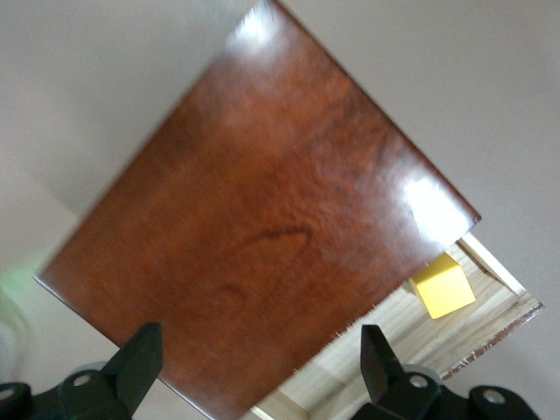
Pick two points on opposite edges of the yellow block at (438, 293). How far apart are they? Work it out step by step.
True size ~ 5.4 cm
Endpoints: (423, 305), (465, 272)
Size in the image = sqrt((465 - 423)**2 + (305 - 272)**2) = 53 px
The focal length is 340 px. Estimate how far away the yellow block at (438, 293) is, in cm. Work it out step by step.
Depth = focal length * true size / size in the image = 340 * 5.4 / 53 = 34.6 cm
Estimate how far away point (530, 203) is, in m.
0.498
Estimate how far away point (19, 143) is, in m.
0.521
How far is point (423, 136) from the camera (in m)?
0.484
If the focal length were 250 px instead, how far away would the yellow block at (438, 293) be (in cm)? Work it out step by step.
Depth = focal length * true size / size in the image = 250 * 5.4 / 53 = 25.5 cm
